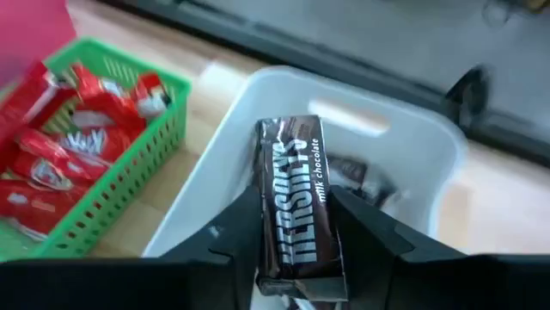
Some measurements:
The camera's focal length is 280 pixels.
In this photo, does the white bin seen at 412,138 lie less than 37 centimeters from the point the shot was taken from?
Yep
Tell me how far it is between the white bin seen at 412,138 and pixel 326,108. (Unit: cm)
6.1 centimeters
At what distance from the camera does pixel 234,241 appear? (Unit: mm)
64 millimeters
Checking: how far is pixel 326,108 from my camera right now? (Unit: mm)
200 millimeters
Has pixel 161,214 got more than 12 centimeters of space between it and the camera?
Yep
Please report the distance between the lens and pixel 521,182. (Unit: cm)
24.0 centimeters
